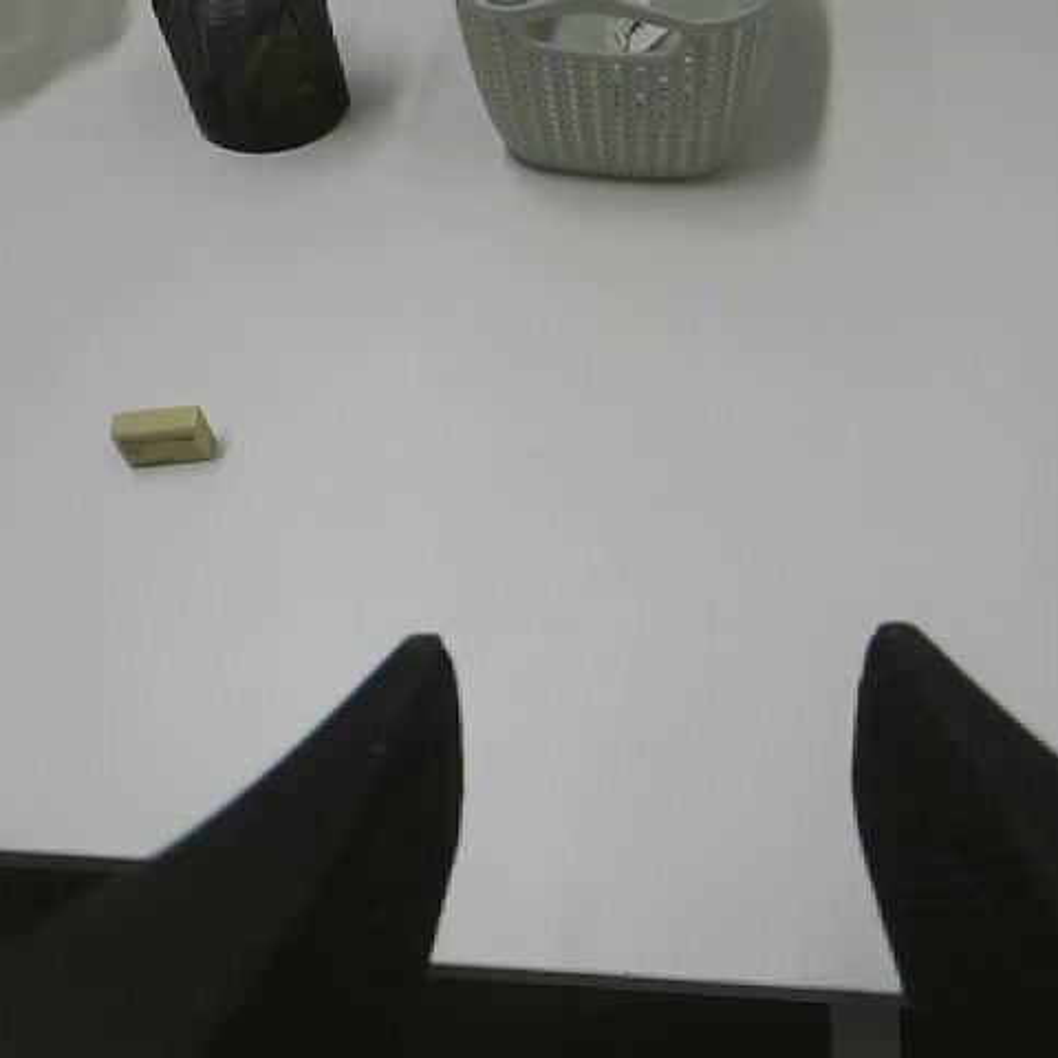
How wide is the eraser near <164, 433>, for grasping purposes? About 0.9 inches, judging by the image.
